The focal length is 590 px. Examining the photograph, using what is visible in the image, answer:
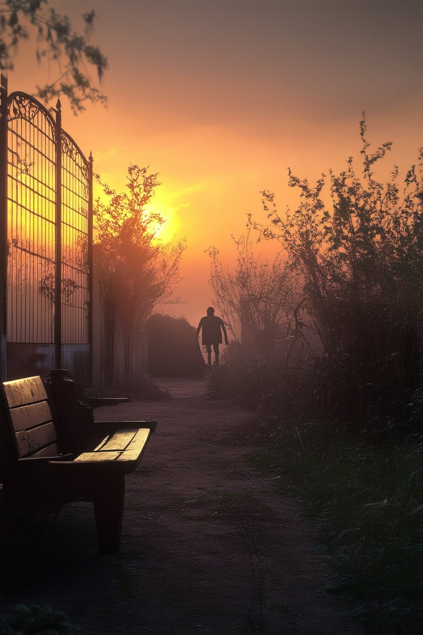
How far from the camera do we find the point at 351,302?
705cm

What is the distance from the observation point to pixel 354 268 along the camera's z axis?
26.8ft

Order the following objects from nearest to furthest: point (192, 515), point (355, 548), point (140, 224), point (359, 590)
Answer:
point (359, 590) → point (355, 548) → point (192, 515) → point (140, 224)

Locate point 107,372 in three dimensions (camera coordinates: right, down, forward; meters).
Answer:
(-2.47, 1.30, 14.07)

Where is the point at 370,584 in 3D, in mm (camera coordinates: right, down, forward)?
(805, 1345, 2986)

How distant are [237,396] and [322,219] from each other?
4324mm

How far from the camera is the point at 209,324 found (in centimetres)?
1719

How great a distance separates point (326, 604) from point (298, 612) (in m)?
0.17

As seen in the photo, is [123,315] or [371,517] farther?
[123,315]

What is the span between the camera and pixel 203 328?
56.3ft

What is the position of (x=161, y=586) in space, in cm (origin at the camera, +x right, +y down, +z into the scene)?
(-26, 139, 307)

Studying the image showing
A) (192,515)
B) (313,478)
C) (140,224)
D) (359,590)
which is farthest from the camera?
(140,224)

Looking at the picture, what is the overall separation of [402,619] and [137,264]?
493 inches

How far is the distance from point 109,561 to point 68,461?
2.02ft

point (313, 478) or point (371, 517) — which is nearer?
point (371, 517)

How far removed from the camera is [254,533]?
13.0 feet

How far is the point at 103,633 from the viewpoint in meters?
2.54

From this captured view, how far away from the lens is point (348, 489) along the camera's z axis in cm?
463

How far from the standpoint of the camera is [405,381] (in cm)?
613

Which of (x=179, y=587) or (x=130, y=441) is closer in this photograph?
(x=179, y=587)

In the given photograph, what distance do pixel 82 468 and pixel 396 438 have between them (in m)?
3.53

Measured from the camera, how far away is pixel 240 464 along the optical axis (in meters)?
6.16

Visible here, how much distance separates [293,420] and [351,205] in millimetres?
3757
